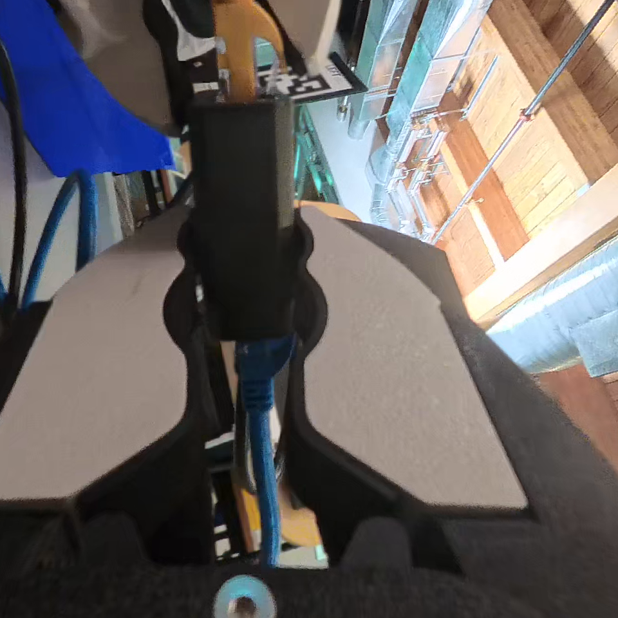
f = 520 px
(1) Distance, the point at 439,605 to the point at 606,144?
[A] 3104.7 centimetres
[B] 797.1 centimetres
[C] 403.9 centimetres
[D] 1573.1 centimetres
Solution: [C] 403.9 centimetres
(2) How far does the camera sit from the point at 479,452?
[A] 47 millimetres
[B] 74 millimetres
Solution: [B] 74 millimetres
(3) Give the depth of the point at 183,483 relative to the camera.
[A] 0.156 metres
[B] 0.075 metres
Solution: [B] 0.075 metres
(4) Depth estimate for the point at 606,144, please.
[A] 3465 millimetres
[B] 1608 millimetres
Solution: [A] 3465 millimetres
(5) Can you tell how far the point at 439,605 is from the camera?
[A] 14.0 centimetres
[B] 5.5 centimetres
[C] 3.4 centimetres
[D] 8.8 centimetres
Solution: [B] 5.5 centimetres
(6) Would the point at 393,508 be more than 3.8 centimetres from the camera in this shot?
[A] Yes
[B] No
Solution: [A] Yes
